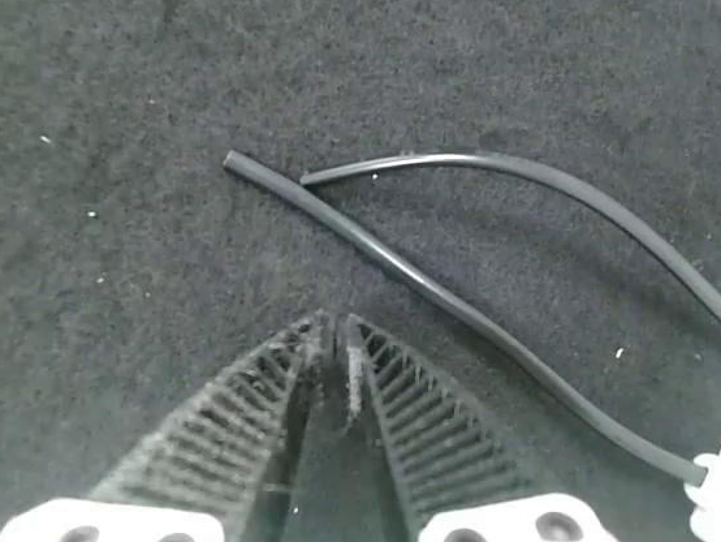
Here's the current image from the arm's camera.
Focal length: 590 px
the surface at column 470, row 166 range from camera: 14.3 centimetres
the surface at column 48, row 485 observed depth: 12.9 centimetres
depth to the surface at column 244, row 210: 13.6 centimetres
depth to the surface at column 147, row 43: 13.5 centimetres
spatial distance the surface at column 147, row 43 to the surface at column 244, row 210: 4.3 centimetres
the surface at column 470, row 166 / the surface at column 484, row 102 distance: 1.6 centimetres
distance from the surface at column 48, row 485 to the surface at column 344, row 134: 10.0 centimetres
